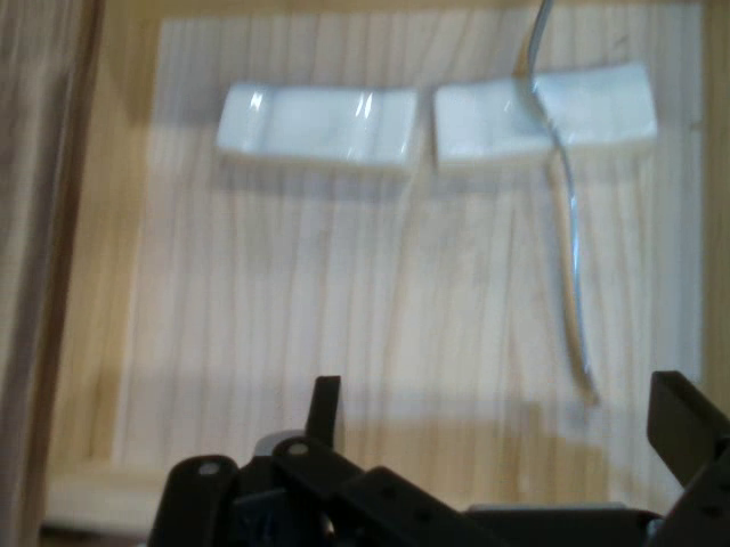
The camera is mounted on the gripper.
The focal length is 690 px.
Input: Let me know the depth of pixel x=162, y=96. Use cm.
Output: It's 40.5 centimetres away.
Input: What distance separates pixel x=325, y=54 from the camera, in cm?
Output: 38.8 centimetres, roughly.
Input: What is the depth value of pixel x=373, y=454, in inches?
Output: It's roughly 13.7 inches from the lens.
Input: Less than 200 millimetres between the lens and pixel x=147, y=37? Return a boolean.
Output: false
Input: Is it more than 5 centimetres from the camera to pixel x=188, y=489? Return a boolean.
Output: true
